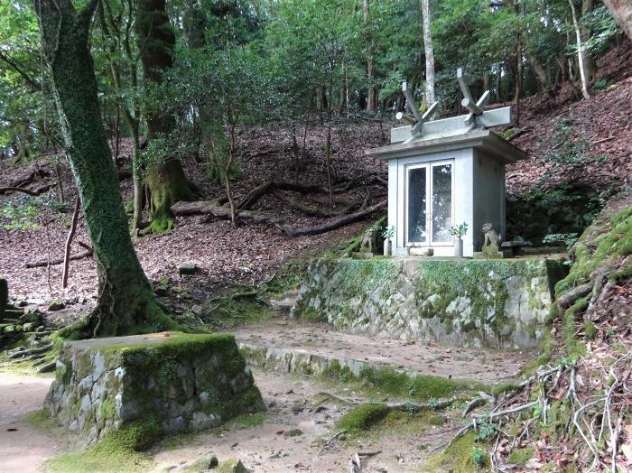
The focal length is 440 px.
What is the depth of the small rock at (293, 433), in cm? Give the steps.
Edges: (283, 434), (302, 431)
Physical span ≈ 17.6 cm
Span in the image = √((302 − 283)² + (434 − 431)²) = 19 px
Distance = focal length × physical span / span in the image = 440 × 17.6 / 19 = 407.6 cm
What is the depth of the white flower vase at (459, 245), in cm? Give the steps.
Edges: (458, 236), (458, 257)
Physical span ≈ 34.5 cm
Span in the image = 257 − 236 = 21 px
Distance = focal length × physical span / span in the image = 440 × 34.5 / 21 = 722.9 cm
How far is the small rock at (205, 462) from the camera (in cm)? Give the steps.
Edges: (187, 468), (218, 459)
Physical span ≈ 24.0 cm
Span in the image = √((218 − 187)² + (468 − 459)²) = 32 px
Distance = focal length × physical span / span in the image = 440 × 24.0 / 32 = 330.0 cm
